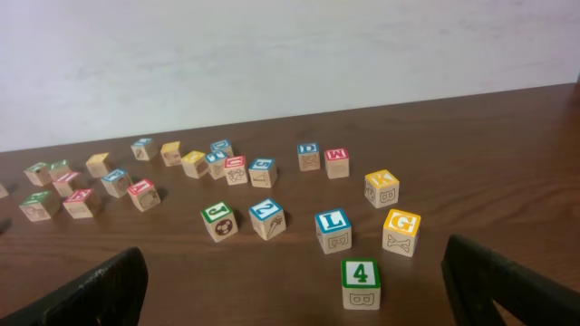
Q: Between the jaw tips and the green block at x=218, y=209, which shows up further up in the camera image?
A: the green block at x=218, y=209
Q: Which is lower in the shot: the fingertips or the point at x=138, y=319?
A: the point at x=138, y=319
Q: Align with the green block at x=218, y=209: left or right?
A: left
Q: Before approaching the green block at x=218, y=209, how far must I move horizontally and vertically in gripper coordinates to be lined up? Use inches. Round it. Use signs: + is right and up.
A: -3, -5
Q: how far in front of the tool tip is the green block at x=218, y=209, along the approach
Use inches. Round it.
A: 9
